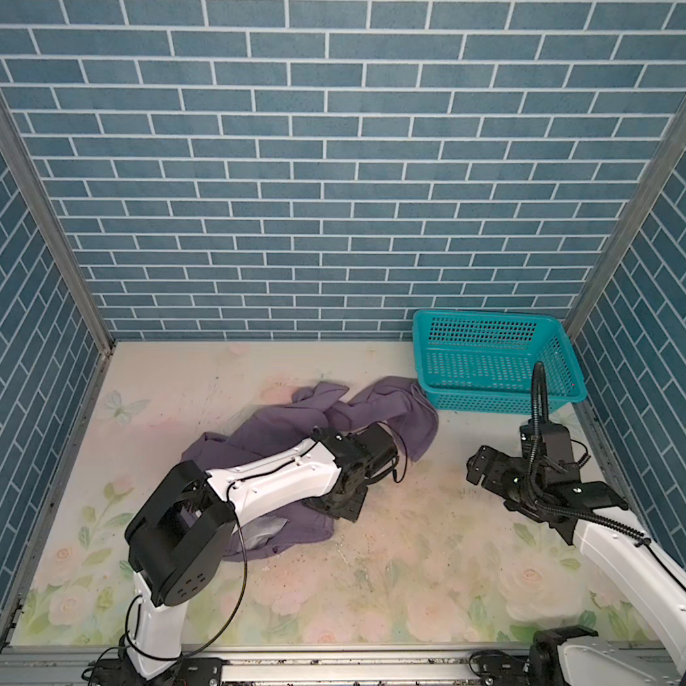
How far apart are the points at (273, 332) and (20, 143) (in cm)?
65.3
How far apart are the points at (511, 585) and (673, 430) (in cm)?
41.8
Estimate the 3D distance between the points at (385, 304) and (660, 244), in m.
0.565
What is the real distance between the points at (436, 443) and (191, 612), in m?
0.584
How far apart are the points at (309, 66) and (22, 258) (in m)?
0.635
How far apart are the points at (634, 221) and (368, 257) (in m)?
0.551
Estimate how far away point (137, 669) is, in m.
0.626
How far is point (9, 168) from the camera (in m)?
0.884
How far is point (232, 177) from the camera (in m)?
0.937
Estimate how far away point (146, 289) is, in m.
1.141
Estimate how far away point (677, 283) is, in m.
0.888
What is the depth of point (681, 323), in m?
0.878
